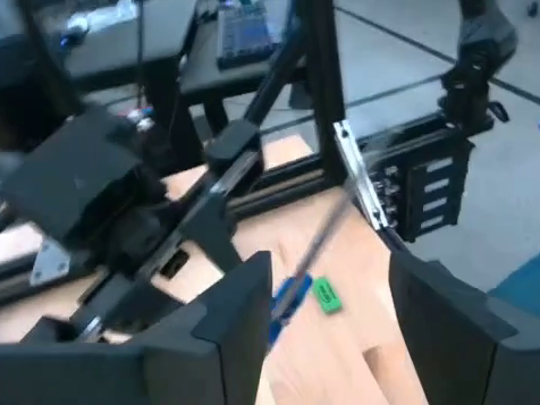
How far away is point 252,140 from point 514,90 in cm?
279.4

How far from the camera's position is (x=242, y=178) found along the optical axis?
0.254 metres

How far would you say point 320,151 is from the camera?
530mm

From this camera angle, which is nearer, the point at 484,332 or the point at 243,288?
the point at 484,332

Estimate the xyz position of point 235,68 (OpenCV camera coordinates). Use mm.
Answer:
(-78, -309, 859)

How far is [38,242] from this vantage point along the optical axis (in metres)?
0.589

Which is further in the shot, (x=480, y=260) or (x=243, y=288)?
(x=480, y=260)

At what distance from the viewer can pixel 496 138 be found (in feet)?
6.466

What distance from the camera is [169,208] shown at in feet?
0.707

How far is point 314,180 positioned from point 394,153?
0.135m

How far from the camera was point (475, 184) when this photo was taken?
1.737 meters

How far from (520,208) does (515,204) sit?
2.9cm

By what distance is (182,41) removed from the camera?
83.5 centimetres

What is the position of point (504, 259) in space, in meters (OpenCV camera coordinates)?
(0.928, 0.225, 1.378)

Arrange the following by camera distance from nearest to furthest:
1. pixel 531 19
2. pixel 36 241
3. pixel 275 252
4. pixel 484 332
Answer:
pixel 484 332 → pixel 275 252 → pixel 36 241 → pixel 531 19

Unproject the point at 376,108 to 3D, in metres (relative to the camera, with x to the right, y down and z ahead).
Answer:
(0.752, -0.666, 2.549)

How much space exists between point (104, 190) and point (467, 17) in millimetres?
563

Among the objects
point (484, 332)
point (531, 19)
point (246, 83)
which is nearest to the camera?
point (484, 332)

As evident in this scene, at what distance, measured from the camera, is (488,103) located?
555 millimetres

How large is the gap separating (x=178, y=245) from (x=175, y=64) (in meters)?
0.662

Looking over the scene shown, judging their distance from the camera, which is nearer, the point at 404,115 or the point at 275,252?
the point at 275,252

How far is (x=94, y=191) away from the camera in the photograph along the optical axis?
16.5 centimetres

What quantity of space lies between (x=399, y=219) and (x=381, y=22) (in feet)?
12.698
